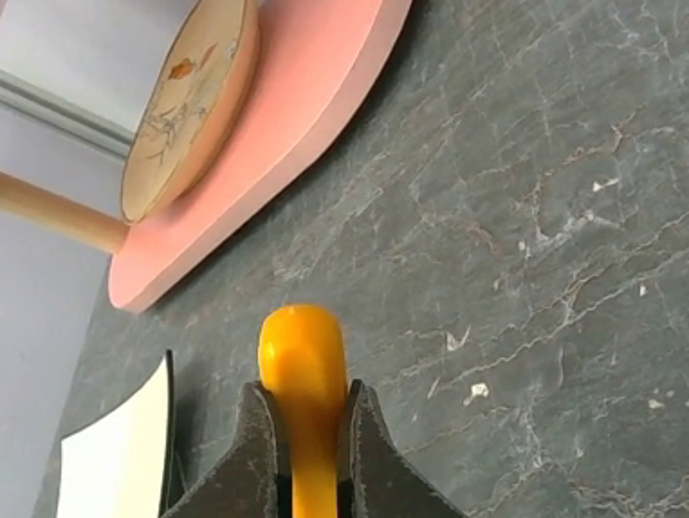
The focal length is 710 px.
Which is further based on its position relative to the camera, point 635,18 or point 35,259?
point 35,259

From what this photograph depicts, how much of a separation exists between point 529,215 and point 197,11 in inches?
15.92

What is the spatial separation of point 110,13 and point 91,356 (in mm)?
338

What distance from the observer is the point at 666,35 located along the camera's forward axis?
0.226 meters

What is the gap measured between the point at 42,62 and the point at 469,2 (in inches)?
23.92

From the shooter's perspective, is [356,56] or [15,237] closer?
[356,56]

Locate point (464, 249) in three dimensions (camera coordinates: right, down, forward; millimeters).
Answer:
(45, -3, 268)

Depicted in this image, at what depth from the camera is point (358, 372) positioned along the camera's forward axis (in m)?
0.296

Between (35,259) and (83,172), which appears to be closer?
(35,259)

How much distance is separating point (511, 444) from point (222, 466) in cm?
13.1

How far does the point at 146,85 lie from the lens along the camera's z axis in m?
0.795

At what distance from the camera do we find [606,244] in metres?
0.213

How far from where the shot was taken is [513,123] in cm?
27.2

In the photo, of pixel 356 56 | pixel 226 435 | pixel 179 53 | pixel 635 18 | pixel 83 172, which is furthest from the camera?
pixel 83 172

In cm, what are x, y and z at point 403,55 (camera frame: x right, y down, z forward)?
(3.0, -10.3, 36.9)

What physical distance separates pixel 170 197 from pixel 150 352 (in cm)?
13.6

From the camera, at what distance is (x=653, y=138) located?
8.41 inches

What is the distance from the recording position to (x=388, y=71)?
1.230 feet

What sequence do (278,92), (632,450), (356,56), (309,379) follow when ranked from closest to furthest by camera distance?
(309,379), (632,450), (356,56), (278,92)

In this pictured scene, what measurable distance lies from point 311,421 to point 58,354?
28.85 inches

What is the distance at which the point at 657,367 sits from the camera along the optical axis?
183 millimetres

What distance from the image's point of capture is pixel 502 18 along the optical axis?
1.001 feet

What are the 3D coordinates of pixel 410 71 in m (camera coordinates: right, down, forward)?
(0.032, -0.091, 0.355)
